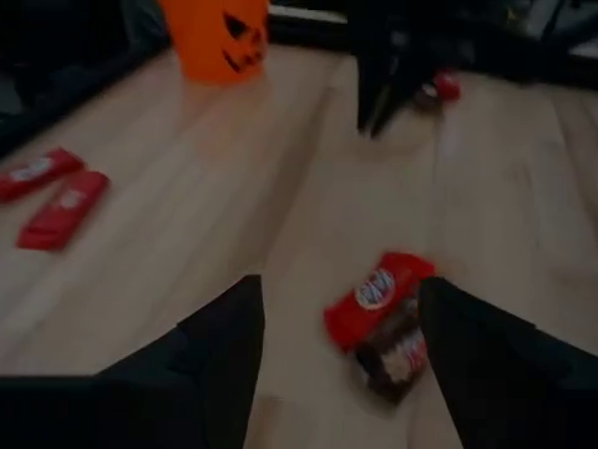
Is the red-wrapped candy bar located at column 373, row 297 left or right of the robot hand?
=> Right.
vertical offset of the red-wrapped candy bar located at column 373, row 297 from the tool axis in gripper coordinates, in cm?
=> Down 7.7 cm.
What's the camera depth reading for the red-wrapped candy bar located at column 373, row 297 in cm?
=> 26.3 cm.
